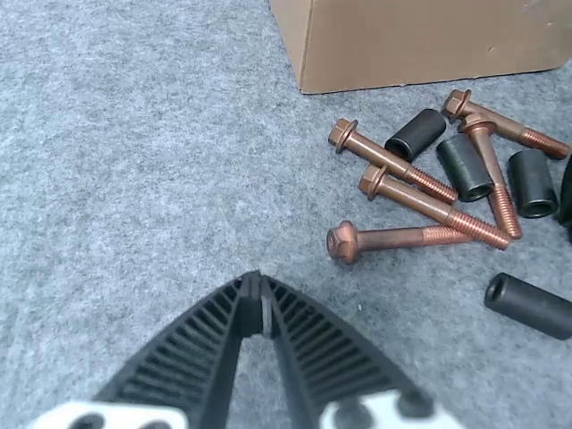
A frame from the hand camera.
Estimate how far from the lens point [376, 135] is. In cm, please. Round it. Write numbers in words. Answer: twenty-four centimetres
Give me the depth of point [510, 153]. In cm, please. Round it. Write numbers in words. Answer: twenty-four centimetres
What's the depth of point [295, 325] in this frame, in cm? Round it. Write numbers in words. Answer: eleven centimetres
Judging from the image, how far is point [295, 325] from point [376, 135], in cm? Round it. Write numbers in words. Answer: sixteen centimetres
